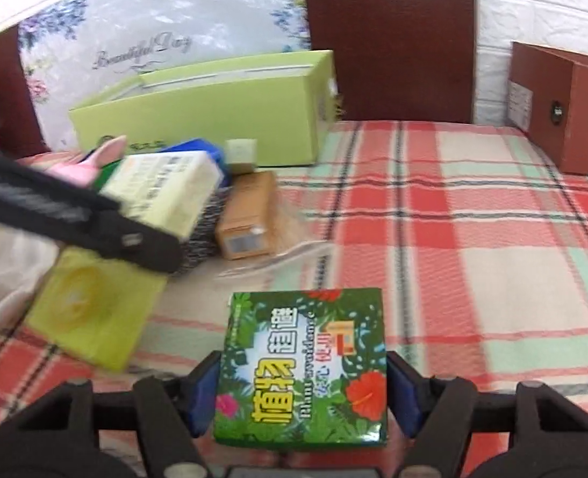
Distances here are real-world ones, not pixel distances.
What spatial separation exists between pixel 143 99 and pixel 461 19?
0.374m

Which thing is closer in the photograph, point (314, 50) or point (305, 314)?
point (305, 314)

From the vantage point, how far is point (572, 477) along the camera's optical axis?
0.044 metres

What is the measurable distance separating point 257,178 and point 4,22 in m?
0.657

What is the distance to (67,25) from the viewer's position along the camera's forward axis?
0.482 meters

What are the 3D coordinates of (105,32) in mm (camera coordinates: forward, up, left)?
(486, 308, 278)

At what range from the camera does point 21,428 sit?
5.9 centimetres

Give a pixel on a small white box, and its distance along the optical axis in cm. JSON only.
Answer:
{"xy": [242, 152], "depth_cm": 30.3}

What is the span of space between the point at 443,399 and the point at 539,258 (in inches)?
7.99

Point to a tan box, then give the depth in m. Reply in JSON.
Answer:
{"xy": [246, 220], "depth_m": 0.257}

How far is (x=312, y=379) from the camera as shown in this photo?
117mm

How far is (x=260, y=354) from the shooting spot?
0.125 m

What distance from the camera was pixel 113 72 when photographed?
1.708 ft

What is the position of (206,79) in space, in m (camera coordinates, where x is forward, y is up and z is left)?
(0.498, 0.214, 0.118)

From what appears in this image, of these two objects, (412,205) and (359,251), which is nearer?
(359,251)

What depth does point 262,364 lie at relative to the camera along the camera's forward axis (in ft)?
0.402

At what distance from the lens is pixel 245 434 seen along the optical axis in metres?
0.108

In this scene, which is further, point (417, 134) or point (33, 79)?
point (33, 79)

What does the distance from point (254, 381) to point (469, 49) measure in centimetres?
46.8

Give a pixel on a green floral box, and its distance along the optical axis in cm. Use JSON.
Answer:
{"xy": [303, 368], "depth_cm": 12.0}
